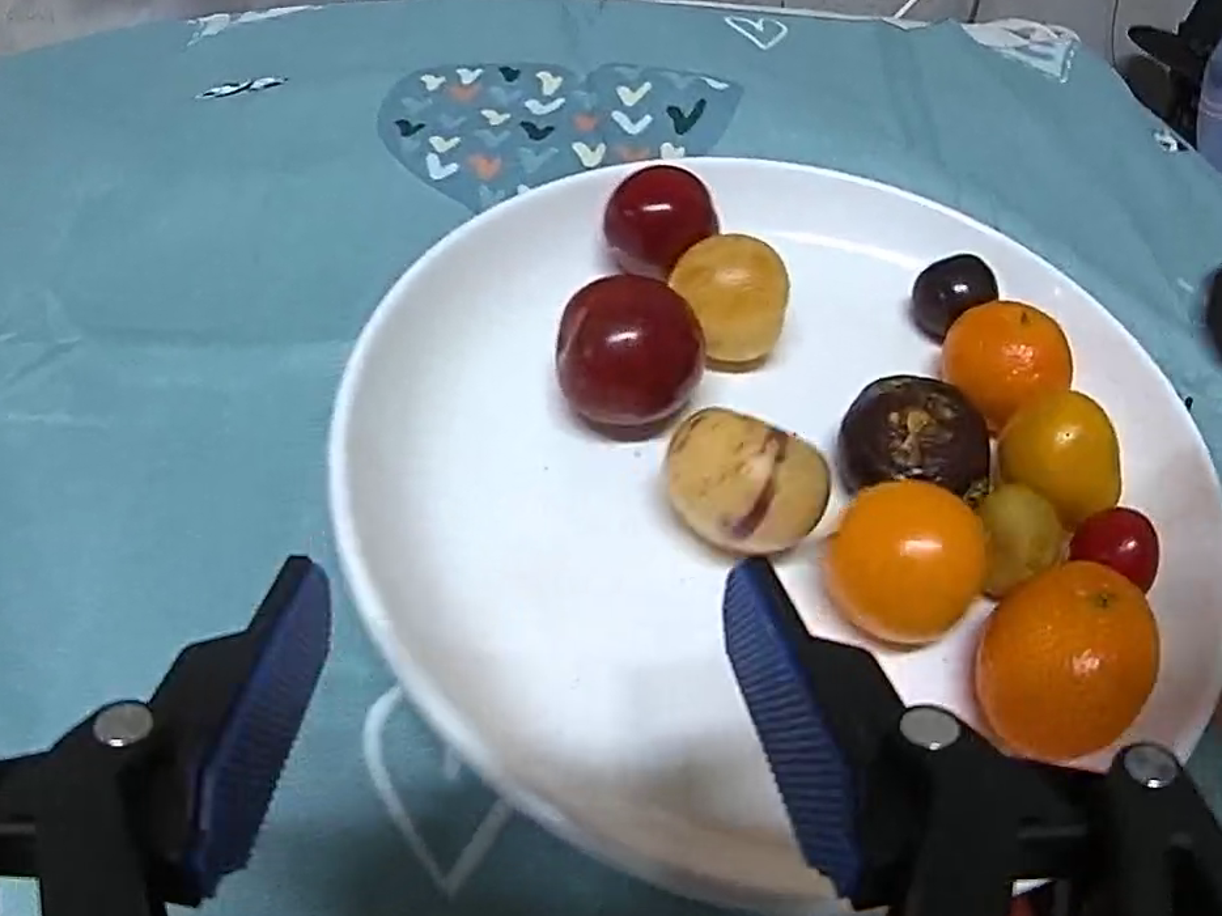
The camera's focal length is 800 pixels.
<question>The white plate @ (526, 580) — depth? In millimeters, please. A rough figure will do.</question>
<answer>192 millimeters</answer>
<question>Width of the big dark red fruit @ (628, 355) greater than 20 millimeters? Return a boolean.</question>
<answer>true</answer>
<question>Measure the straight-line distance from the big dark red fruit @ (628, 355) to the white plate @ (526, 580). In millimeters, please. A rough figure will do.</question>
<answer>63 millimeters</answer>
